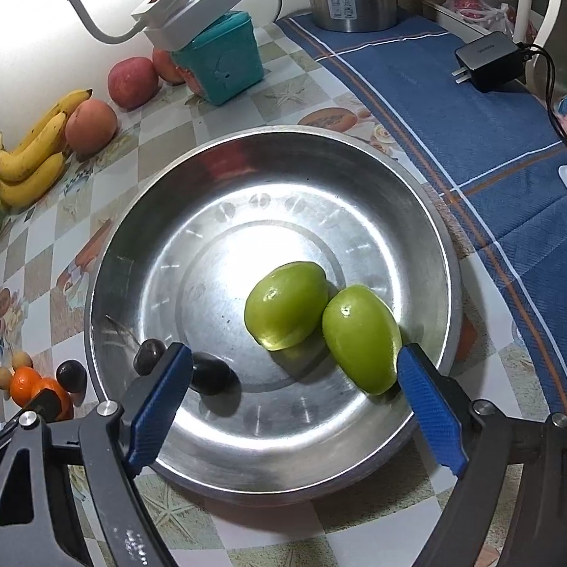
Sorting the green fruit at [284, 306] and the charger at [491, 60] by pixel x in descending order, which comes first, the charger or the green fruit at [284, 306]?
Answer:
the charger
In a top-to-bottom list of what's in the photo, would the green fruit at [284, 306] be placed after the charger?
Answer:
yes
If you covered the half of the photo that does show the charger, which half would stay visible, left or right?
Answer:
left
